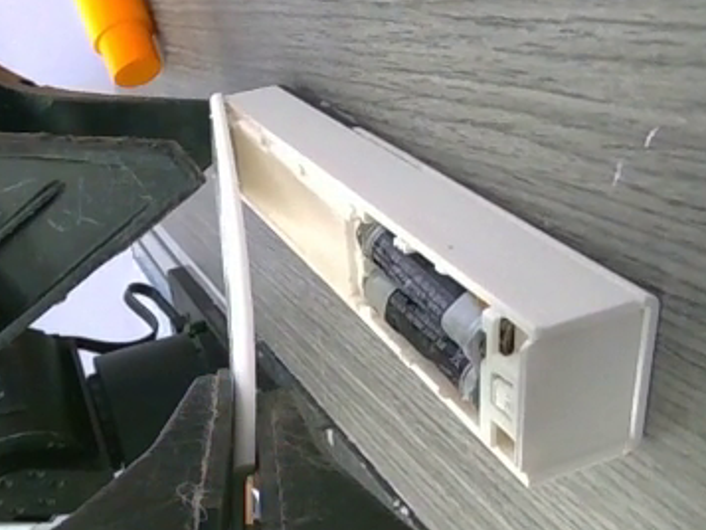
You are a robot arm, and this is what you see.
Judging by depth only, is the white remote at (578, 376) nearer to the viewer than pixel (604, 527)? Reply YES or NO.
YES.
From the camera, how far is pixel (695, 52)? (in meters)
Roughly 0.115 m.
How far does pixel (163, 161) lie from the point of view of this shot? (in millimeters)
The camera is 221 mm from pixel (163, 161).
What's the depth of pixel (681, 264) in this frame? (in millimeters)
Approximately 125 mm.
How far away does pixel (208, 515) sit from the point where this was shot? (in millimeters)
It's 86 mm away.
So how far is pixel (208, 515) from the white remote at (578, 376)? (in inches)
Roughly 2.6 in.
